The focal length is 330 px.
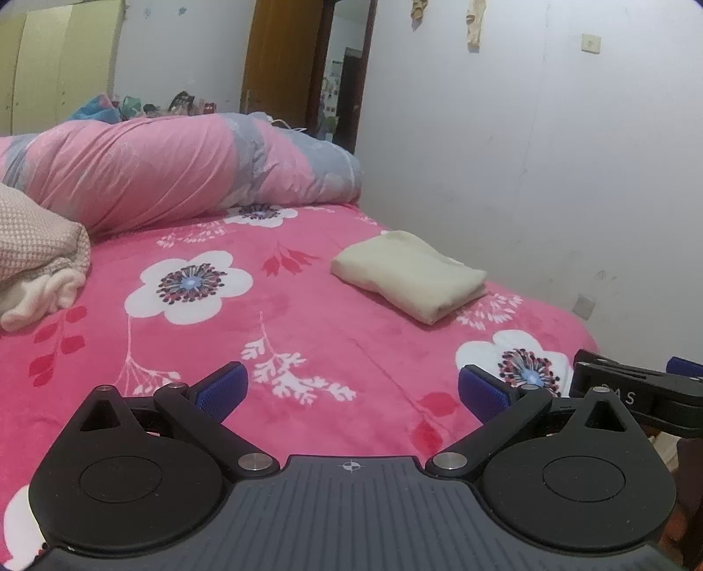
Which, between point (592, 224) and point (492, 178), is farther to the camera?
point (492, 178)

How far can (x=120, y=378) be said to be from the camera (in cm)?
33.4

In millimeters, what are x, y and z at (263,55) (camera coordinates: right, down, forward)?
(-657, -1714, 1885)

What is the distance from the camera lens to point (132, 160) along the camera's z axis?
1.875 ft

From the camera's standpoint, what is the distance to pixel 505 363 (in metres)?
0.450

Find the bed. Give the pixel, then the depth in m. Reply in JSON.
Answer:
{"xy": [308, 333], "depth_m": 0.479}

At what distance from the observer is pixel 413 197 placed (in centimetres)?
178.4

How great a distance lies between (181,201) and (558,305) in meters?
1.427

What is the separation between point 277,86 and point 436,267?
228.5 cm

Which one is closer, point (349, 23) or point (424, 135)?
point (424, 135)

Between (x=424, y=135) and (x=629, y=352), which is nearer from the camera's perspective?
(x=629, y=352)

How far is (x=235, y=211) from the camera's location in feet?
3.011

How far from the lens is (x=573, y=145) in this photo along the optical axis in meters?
1.007

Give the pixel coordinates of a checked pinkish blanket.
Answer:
[38, 258]

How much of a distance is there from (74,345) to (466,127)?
1677 mm

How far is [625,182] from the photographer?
869 millimetres

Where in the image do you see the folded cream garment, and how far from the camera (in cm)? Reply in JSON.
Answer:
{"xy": [410, 274], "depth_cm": 57.9}

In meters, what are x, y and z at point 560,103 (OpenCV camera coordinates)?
(0.851, -0.770, 0.992)

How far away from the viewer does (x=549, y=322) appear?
0.559 m

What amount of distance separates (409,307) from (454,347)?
10.1 centimetres
